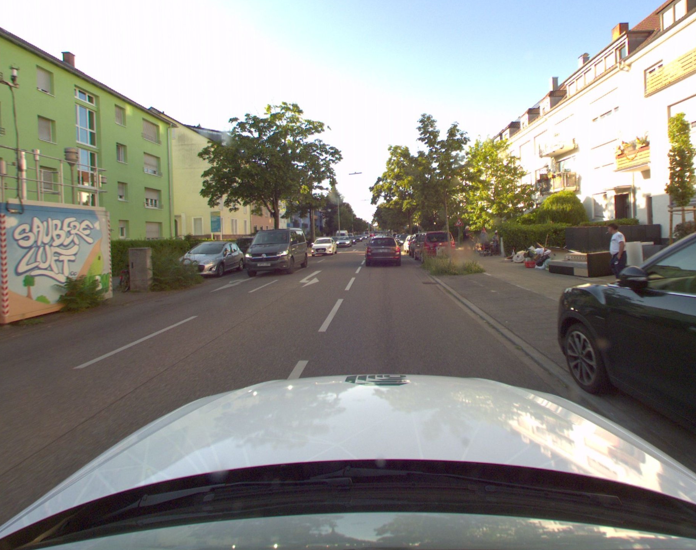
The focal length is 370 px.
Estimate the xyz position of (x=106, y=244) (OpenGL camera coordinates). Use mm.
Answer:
(-6291, 835, -10126)

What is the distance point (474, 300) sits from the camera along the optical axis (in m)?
8.35

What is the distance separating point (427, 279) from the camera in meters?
12.6

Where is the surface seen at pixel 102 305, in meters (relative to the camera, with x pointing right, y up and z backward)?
(-6.25, -0.72, -10.05)

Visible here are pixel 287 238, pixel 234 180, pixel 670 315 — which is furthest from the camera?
pixel 234 180

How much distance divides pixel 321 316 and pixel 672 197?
1259 centimetres

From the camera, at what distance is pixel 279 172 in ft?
73.6

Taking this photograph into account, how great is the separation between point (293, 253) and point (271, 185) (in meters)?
7.73

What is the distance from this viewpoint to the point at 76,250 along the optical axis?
9.19m

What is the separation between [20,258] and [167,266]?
455 centimetres

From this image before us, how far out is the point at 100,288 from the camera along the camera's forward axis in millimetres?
9876

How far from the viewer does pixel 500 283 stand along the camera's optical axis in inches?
415

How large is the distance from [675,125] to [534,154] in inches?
873

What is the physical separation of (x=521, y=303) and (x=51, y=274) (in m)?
10.1

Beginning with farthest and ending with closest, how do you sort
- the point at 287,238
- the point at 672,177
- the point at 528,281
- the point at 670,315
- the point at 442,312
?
1. the point at 287,238
2. the point at 672,177
3. the point at 528,281
4. the point at 442,312
5. the point at 670,315

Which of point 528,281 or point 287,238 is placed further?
point 287,238

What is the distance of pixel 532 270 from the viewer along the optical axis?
12896 mm

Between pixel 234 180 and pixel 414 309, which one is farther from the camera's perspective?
pixel 234 180

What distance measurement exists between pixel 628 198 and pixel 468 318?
67.7 ft

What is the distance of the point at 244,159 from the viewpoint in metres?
22.9

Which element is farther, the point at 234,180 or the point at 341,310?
the point at 234,180

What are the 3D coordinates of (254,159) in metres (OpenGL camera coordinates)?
(-5.66, 6.99, -22.52)

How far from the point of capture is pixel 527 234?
19.0 metres
